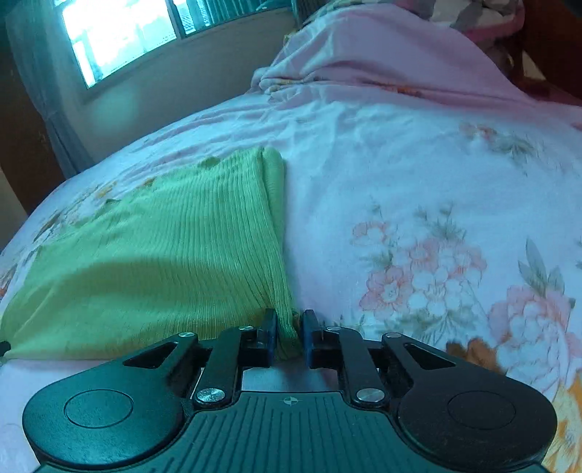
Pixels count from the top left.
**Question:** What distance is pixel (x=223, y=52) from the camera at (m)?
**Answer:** 1.244 metres.

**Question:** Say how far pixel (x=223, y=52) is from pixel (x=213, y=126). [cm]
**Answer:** 115.3 centimetres.

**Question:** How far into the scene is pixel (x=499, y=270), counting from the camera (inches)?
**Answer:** 5.0 inches.

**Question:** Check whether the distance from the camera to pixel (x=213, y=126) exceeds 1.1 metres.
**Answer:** No.

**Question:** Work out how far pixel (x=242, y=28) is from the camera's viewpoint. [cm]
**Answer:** 116.7 centimetres.

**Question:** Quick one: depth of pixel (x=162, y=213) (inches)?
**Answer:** 9.8 inches.

